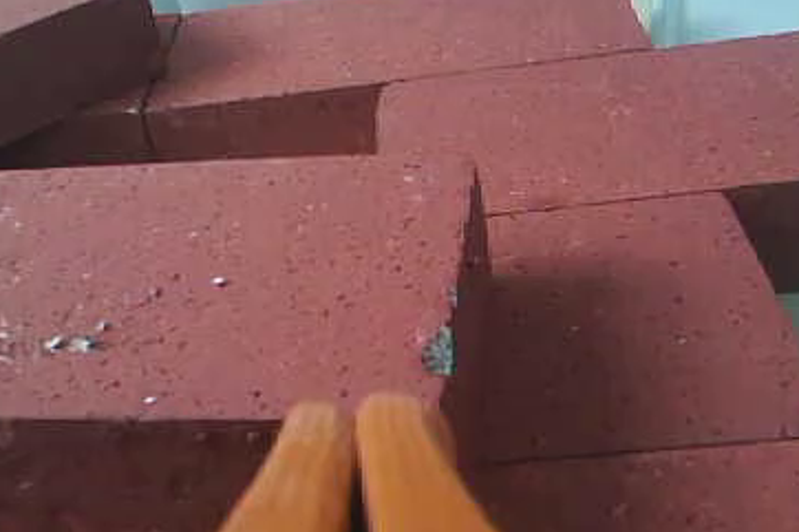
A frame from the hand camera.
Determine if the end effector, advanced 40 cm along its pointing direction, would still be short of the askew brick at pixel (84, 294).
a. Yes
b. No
b
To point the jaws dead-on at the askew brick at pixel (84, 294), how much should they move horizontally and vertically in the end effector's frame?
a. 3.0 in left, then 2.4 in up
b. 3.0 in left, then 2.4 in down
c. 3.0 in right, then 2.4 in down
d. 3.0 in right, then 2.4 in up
b
